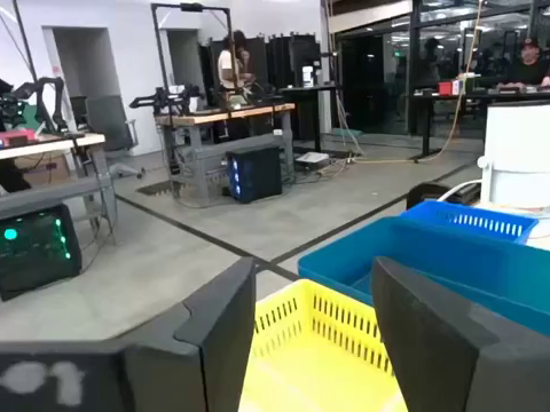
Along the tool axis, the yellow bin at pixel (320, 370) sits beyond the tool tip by 0.155 metres.
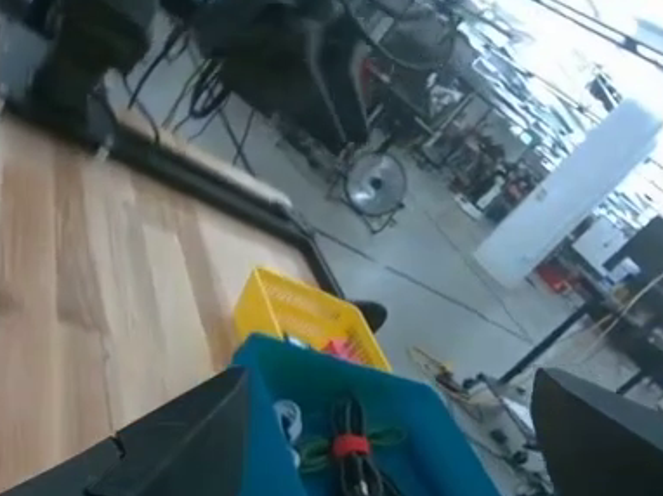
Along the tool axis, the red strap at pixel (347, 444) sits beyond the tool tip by 0.295 metres.
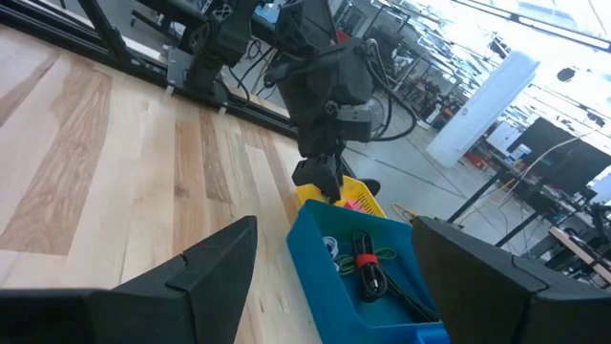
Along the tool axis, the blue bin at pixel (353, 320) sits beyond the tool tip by 0.146 metres.
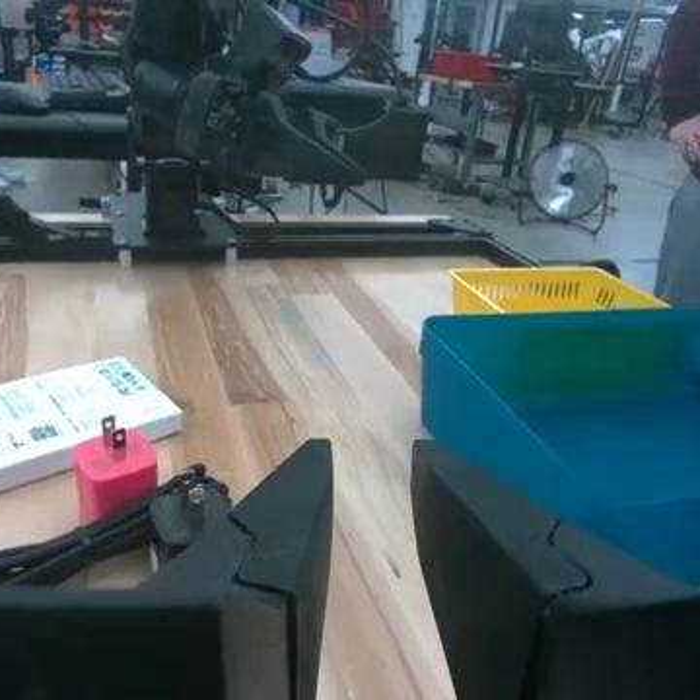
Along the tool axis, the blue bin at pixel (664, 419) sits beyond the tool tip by 0.306 metres.
